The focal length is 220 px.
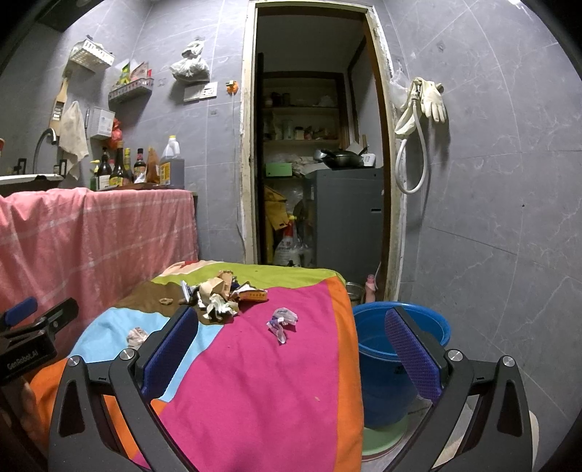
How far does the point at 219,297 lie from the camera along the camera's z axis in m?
0.347

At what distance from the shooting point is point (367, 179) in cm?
130.0

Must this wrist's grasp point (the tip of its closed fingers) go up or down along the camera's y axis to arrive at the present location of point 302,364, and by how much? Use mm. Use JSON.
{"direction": "down", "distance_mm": 117}

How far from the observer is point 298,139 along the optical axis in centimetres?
205.7

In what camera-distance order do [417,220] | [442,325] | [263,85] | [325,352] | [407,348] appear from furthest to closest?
1. [263,85]
2. [417,220]
3. [442,325]
4. [325,352]
5. [407,348]

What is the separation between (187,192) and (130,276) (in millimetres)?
444

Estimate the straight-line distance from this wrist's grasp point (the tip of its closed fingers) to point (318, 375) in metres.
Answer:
0.166

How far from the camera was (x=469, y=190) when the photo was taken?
0.587 meters

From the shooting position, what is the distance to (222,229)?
3.175 feet

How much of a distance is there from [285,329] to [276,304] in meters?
0.075

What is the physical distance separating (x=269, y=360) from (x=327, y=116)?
233.7cm

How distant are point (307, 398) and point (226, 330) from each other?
15.7 centimetres

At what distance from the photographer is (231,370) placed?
227 millimetres

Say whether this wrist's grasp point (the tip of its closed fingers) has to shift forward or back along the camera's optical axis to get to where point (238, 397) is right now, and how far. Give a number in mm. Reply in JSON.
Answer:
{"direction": "forward", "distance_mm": 58}

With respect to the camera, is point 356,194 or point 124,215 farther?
point 356,194

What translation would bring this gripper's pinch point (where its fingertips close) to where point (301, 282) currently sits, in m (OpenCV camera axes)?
(0.025, 0.048, 0.340)

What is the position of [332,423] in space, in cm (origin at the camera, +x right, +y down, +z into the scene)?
(4.5, 18.7, 17.0)

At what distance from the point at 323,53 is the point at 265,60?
0.561 m

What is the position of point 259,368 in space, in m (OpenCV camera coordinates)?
(-0.036, 0.153, 0.239)

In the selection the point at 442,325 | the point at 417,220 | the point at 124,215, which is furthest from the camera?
the point at 417,220

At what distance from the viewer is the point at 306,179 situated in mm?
1613

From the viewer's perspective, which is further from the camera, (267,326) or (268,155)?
(268,155)

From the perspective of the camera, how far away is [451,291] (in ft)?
2.312

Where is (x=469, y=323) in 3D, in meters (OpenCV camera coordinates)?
(0.655, 0.297, 0.575)

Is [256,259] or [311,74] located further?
[311,74]

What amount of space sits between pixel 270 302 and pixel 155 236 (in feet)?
1.378

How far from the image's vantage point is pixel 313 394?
208 millimetres
